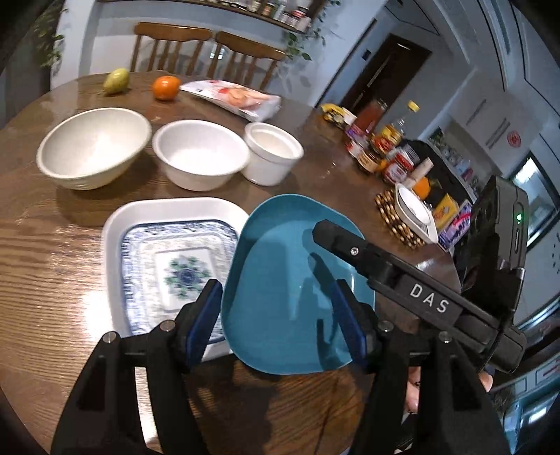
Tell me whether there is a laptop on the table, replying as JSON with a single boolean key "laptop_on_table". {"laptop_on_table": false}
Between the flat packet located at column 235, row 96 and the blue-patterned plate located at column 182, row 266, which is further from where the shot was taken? The flat packet is deeper.
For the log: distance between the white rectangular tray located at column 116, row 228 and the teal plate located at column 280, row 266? Estimated: 14.9 cm.
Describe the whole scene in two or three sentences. A black gripper holds a teal plate above a dark wooden table, next to a white rectangular plate with a blue pattern. White bowls, a pear, an orange fruit and a colourful packet sit farther back on the table, with bottles and other items along the right side. Wooden chairs stand behind the table.
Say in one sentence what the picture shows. The picture shows a robotic gripper holding a piece of tableware over a wooden table set with bowls, fruit and other kitchen items.
